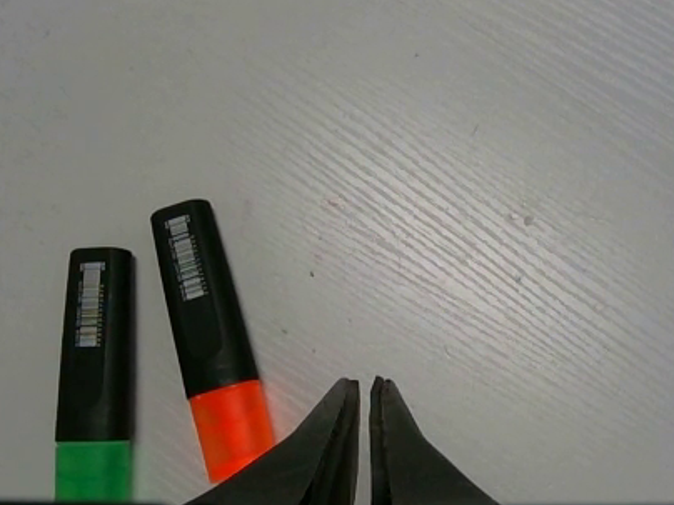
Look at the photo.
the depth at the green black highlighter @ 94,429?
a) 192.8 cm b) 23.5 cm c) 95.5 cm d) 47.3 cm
b

